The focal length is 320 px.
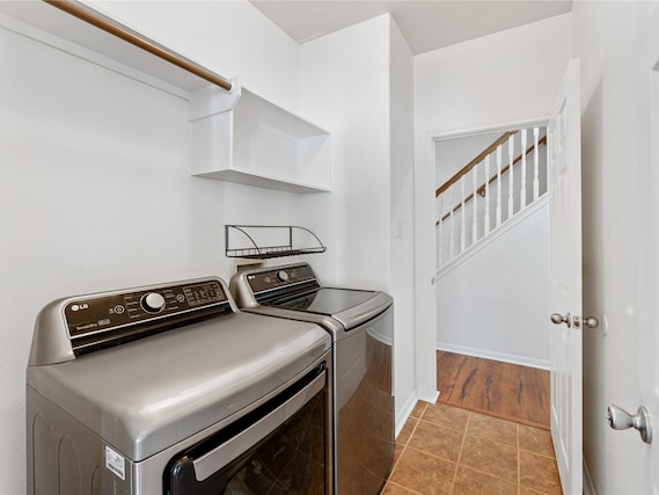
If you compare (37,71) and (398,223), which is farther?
(398,223)

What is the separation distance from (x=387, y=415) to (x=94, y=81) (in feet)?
6.04

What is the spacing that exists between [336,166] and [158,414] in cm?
167

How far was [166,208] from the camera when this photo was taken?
1.38 m

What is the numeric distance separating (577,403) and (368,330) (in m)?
0.88

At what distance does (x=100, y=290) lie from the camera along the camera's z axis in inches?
46.0

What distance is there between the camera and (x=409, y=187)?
2.25 m

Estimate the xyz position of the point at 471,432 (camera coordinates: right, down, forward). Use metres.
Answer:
(0.89, 1.15, 1.97)

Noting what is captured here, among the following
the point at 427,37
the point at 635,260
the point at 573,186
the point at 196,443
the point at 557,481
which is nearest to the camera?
the point at 196,443

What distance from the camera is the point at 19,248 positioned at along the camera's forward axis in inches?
39.1

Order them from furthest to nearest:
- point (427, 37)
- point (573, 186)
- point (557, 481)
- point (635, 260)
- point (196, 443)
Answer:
point (427, 37) → point (557, 481) → point (573, 186) → point (635, 260) → point (196, 443)

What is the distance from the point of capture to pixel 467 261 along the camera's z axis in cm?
322

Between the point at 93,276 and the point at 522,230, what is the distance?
10.5ft

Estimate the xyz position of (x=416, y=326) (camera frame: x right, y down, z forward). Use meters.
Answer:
(0.65, 0.59, 2.38)

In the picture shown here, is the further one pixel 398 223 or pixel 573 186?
pixel 398 223

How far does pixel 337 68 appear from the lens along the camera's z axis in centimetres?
205

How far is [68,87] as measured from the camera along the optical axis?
1099 millimetres

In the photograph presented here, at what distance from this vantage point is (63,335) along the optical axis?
87 centimetres

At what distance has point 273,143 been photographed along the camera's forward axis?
1.91 meters

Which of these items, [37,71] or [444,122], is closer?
[37,71]

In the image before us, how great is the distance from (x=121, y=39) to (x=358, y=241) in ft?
4.51

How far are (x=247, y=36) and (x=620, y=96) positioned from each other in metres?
1.75

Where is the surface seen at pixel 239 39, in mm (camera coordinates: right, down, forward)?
(-481, -1113, 1755)
